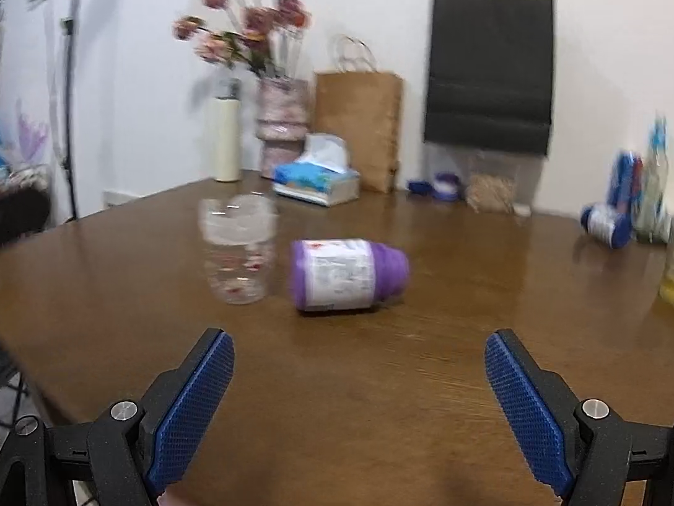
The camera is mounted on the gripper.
Which sits closer to the camera, the purple bottle at (348, 275) or the flower vase, in this frame? the purple bottle
Which sits closer to the camera, the tissue box or the brown table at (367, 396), in this frame? the brown table
Which sits closer to the camera, the white bottle at (226, 139) or the black bag at (488, 67), in this frame? the black bag
Camera-to-brown paper bag at (358, 126) range? 32 inches
